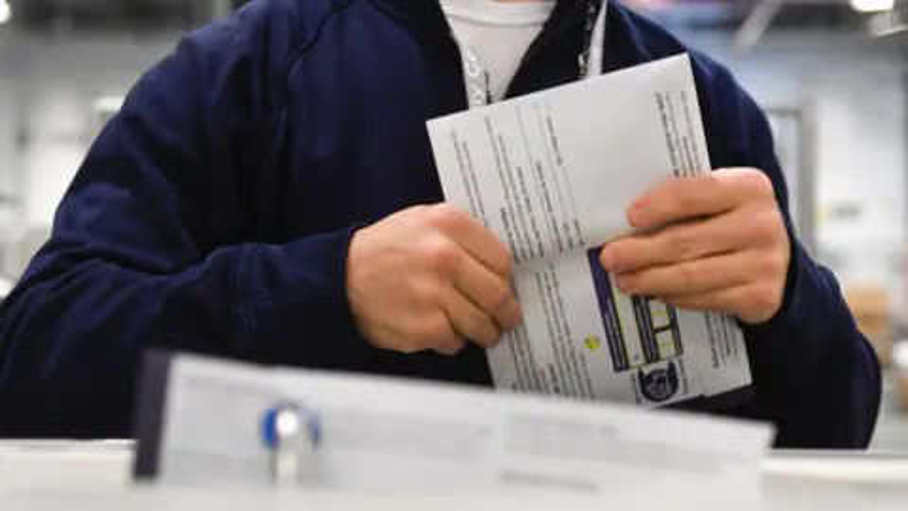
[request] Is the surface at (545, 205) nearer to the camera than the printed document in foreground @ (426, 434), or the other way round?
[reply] the printed document in foreground @ (426, 434)
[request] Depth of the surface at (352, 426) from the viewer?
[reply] 56.2 cm
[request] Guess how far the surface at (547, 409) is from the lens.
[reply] 56.5 cm
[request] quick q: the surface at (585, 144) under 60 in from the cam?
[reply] yes
